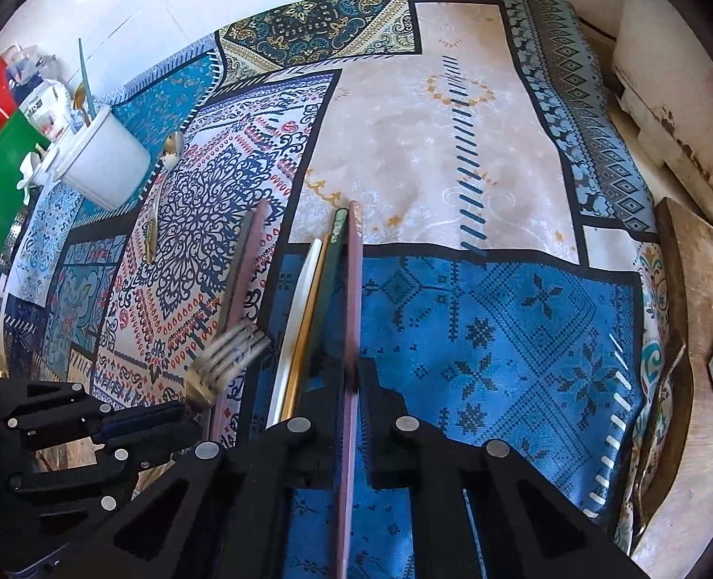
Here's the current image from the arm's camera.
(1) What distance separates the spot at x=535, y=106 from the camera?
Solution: 0.161 meters
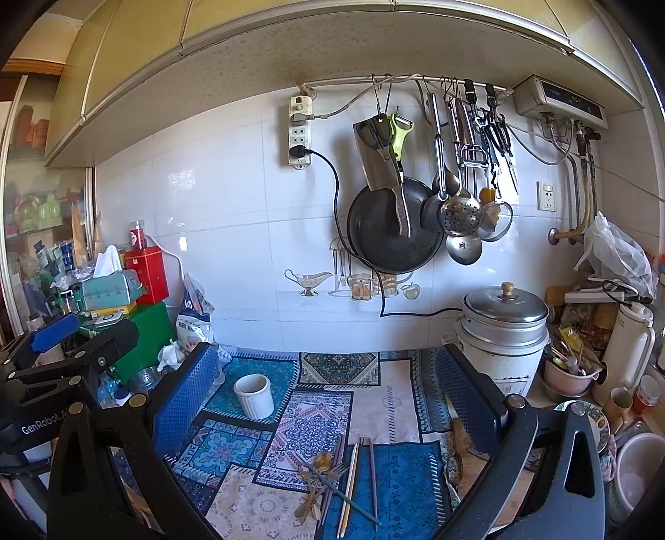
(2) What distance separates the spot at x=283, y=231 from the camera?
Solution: 0.685 meters
